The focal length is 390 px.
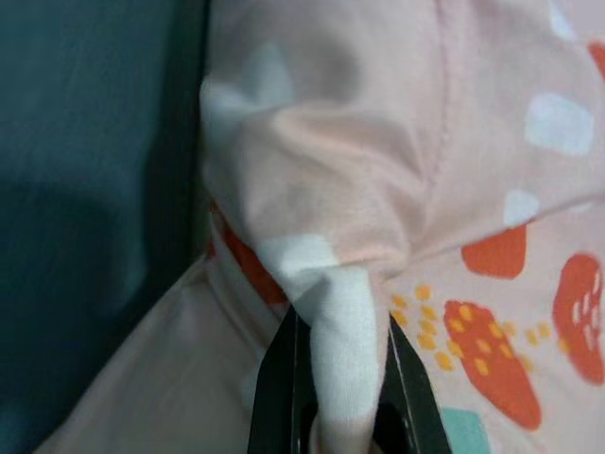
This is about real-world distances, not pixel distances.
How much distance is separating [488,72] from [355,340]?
0.278 feet

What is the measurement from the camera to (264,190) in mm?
83

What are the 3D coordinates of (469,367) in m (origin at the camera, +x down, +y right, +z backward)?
(0.041, 0.049, -0.116)

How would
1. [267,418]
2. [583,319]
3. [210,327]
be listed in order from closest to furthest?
[267,418], [210,327], [583,319]

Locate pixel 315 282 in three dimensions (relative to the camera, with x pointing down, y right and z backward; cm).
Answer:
(1.0, 0.2, -7.2)

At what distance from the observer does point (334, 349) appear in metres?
0.068

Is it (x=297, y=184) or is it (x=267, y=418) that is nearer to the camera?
(x=267, y=418)

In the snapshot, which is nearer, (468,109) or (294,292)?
(294,292)

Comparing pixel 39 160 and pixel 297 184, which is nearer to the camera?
pixel 297 184

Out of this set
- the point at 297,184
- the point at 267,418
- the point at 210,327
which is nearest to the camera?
the point at 267,418

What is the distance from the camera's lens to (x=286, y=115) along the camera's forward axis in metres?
0.084

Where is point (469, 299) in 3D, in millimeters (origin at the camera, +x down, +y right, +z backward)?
(22, 51, -120)

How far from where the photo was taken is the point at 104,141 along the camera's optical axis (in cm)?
16.5

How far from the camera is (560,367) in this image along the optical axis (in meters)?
0.130

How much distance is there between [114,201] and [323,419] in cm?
13.6

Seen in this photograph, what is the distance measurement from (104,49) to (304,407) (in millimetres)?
175

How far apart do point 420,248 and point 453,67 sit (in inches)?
1.89

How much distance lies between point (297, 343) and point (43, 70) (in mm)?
149

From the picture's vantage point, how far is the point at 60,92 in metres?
0.155

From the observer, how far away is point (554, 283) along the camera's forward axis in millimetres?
133

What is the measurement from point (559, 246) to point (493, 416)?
2.45 inches

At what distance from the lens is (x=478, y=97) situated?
104 mm

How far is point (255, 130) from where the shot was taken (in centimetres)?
8.1
